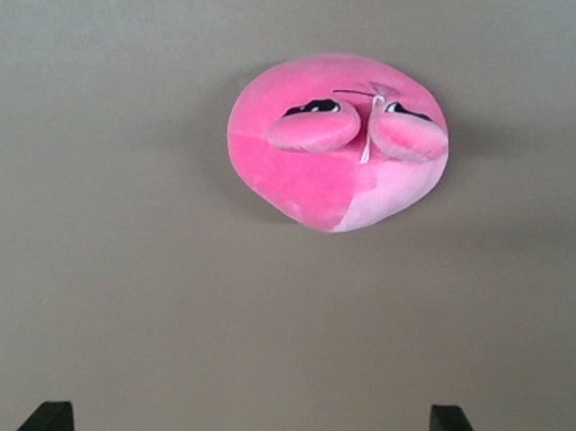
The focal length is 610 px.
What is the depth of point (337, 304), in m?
0.599
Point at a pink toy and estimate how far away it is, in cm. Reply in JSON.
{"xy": [337, 137], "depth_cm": 38.7}
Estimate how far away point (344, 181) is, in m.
0.436
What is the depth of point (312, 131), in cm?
38.6
